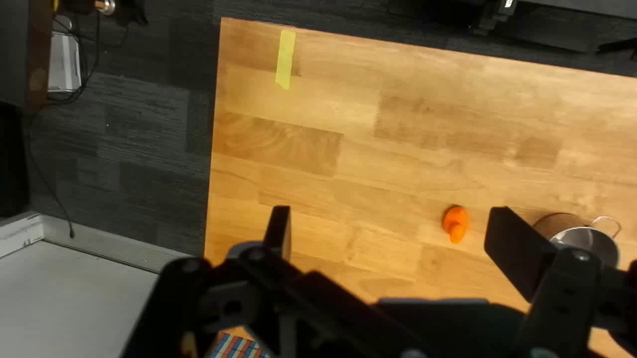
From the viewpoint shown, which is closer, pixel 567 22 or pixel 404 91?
pixel 404 91

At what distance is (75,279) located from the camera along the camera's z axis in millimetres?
1677

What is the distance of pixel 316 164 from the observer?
0.626m

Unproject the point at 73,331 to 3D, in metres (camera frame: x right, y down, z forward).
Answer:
(-0.948, 0.583, 1.410)

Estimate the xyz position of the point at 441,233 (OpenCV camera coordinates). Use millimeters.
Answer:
(202, 89, 606)

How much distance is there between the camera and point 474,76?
53.6 centimetres

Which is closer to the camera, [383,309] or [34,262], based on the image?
[383,309]

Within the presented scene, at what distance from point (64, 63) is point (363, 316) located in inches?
72.55

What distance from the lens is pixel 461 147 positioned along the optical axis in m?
0.564

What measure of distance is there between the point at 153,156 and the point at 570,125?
1.553m

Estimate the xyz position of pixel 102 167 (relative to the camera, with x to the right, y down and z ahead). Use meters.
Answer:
(-1.010, -0.062, 1.700)

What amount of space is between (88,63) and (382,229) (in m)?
1.560

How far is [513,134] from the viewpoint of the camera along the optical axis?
1.781 ft

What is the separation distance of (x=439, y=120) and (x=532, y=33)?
0.804 m

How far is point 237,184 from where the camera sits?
26.37 inches

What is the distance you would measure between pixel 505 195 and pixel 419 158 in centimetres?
14.2

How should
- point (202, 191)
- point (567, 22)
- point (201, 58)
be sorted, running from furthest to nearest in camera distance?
point (202, 191), point (201, 58), point (567, 22)

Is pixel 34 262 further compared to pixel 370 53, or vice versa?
pixel 34 262

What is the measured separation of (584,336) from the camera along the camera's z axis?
0.075m

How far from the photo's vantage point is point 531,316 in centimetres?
8.0

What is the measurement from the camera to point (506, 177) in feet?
1.836

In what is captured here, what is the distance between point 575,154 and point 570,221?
9.7cm

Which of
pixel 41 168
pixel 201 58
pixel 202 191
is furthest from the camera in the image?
pixel 41 168
